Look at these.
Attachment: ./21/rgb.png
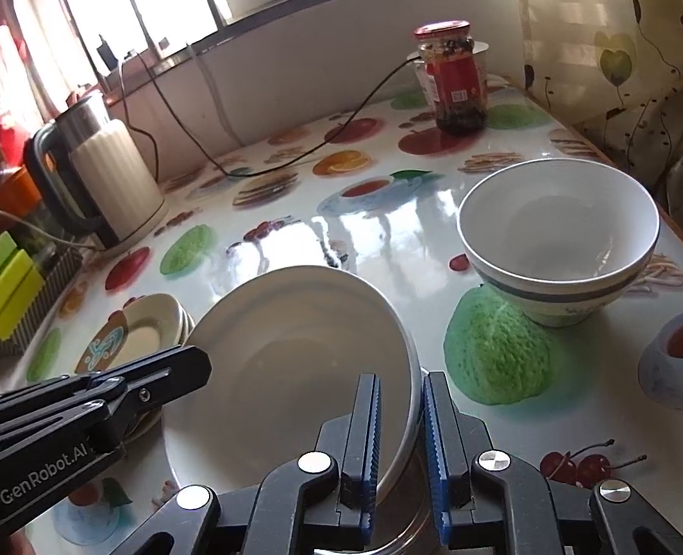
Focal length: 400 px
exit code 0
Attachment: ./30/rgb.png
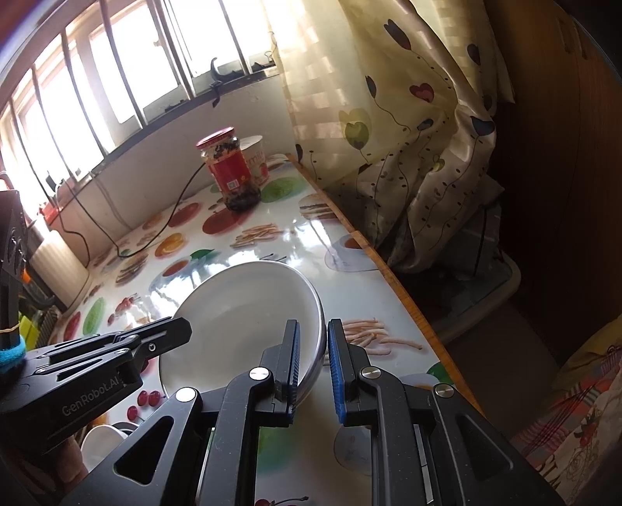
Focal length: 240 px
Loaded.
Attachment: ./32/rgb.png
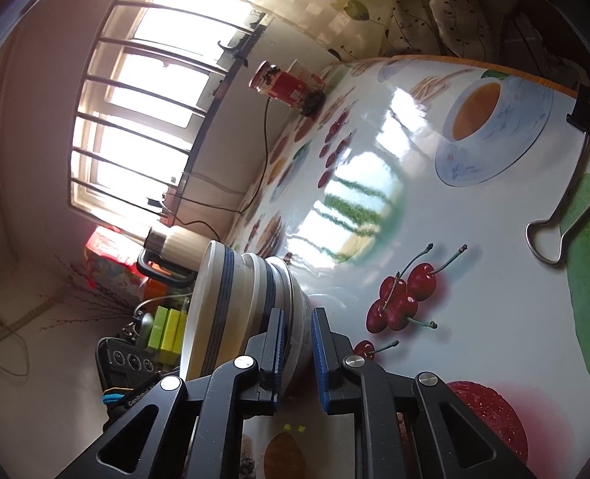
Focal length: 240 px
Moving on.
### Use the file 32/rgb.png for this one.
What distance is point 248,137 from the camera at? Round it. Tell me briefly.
About 65 centimeters.

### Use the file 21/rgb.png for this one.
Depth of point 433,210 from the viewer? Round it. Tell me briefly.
It's 34 centimeters away.

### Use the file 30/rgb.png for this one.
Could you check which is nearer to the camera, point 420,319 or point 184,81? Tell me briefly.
Point 420,319 is the nearer one.

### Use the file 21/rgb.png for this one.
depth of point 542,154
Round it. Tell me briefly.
About 35 centimeters.

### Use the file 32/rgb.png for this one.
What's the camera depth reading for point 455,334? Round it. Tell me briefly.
It's roughly 8 centimeters from the lens.

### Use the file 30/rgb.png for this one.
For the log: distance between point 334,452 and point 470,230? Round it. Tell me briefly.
Looks like 52 centimeters.

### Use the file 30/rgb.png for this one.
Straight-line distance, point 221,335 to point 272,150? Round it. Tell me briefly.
~51 centimeters

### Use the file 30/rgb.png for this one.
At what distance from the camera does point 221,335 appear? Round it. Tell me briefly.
Somewhere near 16 centimeters.

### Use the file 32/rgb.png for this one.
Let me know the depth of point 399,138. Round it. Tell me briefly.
It's about 16 centimeters away.

